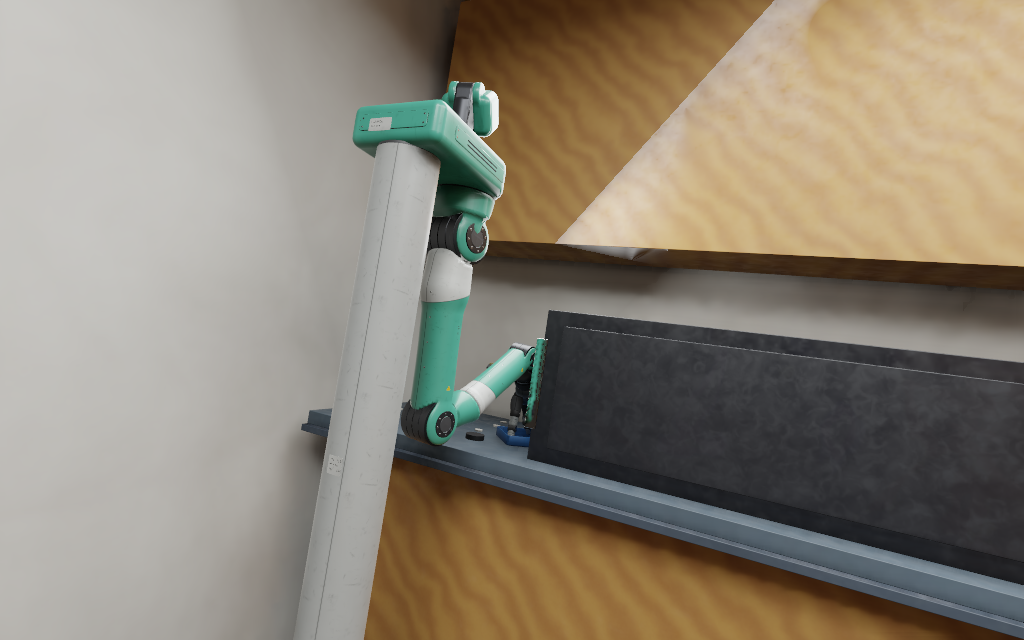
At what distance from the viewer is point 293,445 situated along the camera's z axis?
1.463m

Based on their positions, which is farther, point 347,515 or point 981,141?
point 981,141

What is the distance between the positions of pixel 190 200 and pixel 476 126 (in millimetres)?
702

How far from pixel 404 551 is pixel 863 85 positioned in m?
1.804

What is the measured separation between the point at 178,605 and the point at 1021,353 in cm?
233.9

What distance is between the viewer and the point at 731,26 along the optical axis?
4.646 feet

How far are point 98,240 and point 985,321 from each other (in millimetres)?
2218

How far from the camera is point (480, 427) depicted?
1578mm

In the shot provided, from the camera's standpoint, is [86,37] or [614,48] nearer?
[86,37]

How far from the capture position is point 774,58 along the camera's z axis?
1.358m

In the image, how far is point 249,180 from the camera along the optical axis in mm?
1232

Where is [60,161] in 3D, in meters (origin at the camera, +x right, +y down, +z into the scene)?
(-0.859, -0.301, 0.885)

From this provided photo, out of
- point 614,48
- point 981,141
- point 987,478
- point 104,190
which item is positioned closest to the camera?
point 987,478

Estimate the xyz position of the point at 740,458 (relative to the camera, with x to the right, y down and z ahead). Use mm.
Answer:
(505, 306, 1029)

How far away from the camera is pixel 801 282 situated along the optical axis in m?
1.503

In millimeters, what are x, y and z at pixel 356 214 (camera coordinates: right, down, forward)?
(-533, -362, 1595)

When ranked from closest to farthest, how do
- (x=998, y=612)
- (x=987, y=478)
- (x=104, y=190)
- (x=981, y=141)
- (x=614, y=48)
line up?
(x=998, y=612) < (x=987, y=478) < (x=104, y=190) < (x=981, y=141) < (x=614, y=48)

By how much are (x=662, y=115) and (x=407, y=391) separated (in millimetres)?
1417

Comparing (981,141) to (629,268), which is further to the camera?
(629,268)

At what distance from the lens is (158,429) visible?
1.097 m

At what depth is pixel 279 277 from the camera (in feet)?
4.423

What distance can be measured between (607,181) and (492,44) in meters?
0.741

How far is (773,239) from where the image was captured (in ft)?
4.286
